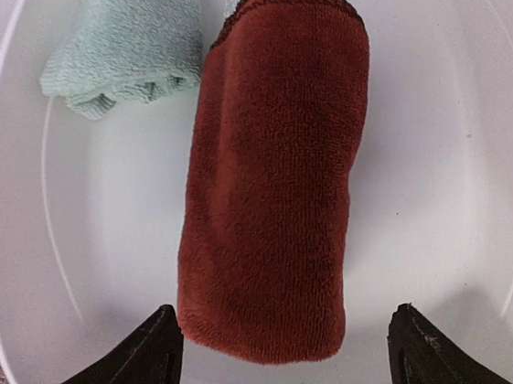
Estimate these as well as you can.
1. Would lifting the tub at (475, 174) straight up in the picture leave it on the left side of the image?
no
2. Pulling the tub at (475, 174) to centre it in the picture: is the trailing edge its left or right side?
right
